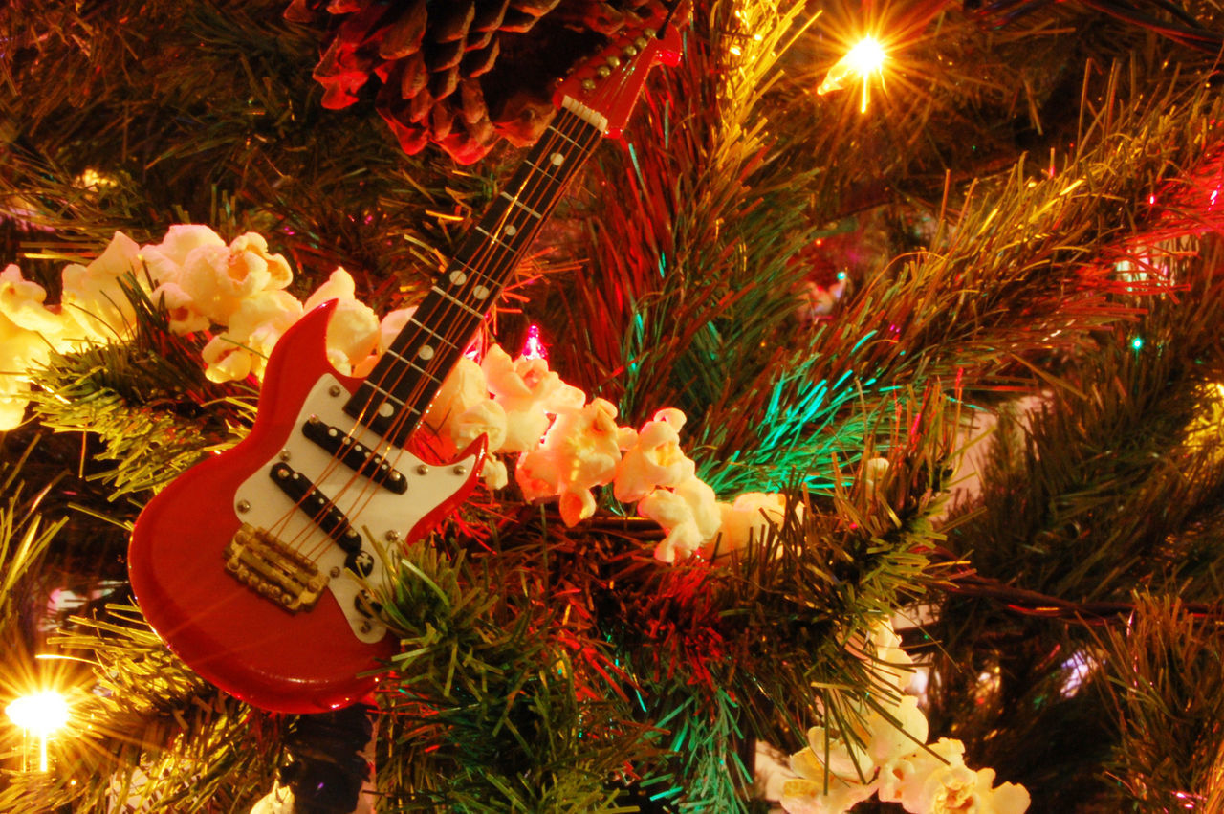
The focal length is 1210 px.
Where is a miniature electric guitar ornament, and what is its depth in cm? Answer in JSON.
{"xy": [349, 459], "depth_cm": 19.2}
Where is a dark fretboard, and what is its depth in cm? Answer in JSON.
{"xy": [471, 280], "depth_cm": 20.5}
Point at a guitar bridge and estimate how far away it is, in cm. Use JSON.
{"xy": [273, 569], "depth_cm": 18.2}
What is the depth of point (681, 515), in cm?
19.8
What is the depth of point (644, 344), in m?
0.234
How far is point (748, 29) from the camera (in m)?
0.229
